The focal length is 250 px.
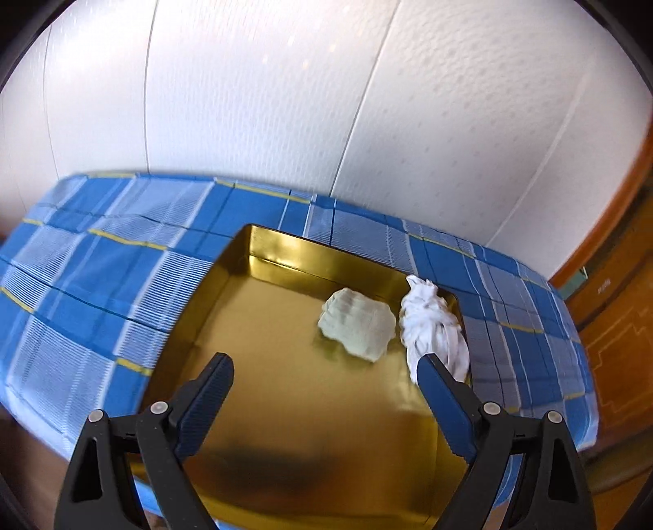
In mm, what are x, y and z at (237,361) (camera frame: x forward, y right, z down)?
(234, -88, 81)

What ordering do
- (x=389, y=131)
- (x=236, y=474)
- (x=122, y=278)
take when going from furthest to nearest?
1. (x=389, y=131)
2. (x=122, y=278)
3. (x=236, y=474)

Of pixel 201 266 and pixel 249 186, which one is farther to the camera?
pixel 249 186

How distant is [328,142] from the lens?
1.301 ft

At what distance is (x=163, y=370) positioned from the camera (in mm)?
169

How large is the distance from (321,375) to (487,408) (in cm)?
20.3

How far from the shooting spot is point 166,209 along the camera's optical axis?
1.105 ft

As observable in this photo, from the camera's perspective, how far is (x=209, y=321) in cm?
25.1

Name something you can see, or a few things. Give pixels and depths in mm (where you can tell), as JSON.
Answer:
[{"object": "shallow gold metal tray", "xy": [286, 408], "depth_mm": 217}, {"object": "blue plaid-covered bench", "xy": [102, 265]}, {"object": "crumpled white cloth", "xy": [433, 326], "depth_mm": 237}]

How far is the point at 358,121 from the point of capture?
364mm

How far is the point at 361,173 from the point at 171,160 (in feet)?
1.289

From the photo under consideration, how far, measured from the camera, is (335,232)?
39.1cm

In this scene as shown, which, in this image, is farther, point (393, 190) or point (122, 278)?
point (393, 190)

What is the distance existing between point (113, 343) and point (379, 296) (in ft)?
1.111

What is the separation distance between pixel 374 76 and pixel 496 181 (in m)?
0.332

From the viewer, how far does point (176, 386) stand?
195 millimetres

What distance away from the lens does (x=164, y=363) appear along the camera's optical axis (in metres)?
0.171

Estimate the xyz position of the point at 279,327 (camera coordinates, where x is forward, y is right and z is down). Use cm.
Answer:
(27.4, -5.0, 5.1)
